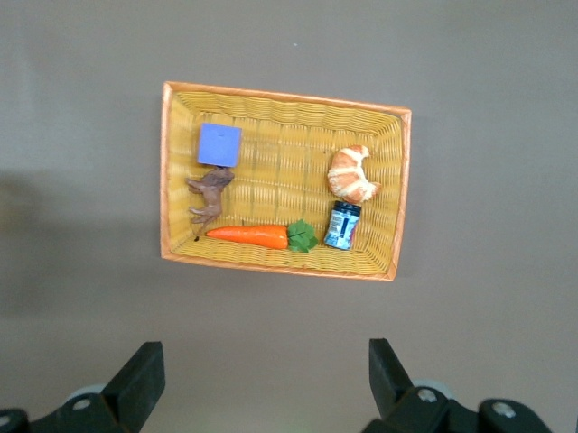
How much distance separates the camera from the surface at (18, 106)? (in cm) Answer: 59.6
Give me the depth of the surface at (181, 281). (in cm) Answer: 64.0
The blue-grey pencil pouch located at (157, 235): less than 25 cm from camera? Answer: No blue-grey pencil pouch in view
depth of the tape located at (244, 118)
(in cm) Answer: Not in view
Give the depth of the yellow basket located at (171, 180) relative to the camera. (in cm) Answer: 56.2
